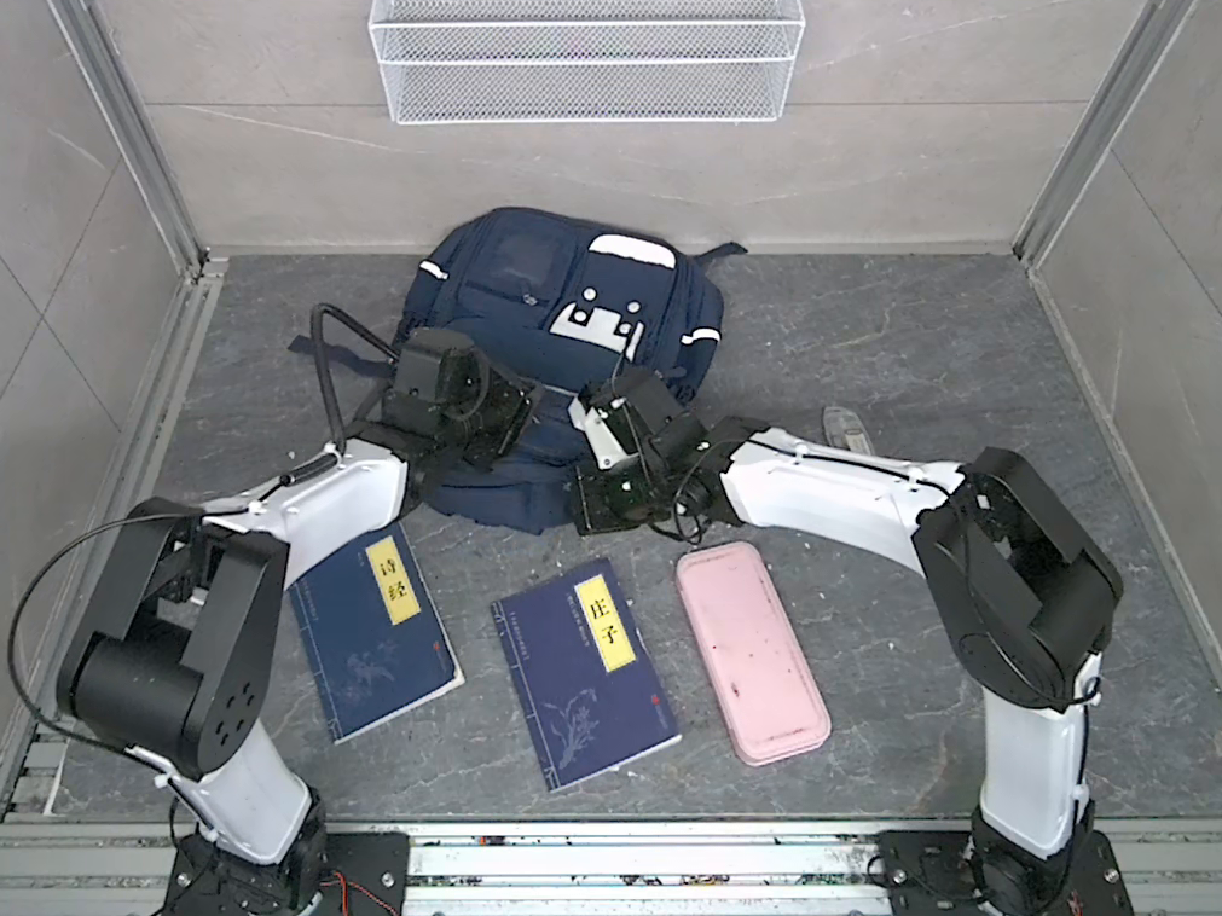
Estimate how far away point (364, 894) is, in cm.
73.6
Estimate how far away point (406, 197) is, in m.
1.20
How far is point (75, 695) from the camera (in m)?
0.47
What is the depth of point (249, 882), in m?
0.69
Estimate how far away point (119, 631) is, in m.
0.47
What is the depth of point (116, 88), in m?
1.03
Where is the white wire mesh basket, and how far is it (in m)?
(630, 52), 0.901 m
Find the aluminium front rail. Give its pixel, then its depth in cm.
(401, 905), 73.8 cm
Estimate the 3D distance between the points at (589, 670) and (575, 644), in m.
0.03
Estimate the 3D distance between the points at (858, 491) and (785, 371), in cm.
52.9
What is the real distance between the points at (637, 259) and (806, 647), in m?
0.51
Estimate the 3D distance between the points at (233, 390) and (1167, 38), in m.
1.16
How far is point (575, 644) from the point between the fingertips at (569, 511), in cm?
13.2
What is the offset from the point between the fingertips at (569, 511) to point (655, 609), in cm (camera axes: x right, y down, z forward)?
8.8, 9.7, -2.0
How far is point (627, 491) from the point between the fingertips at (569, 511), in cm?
14.2
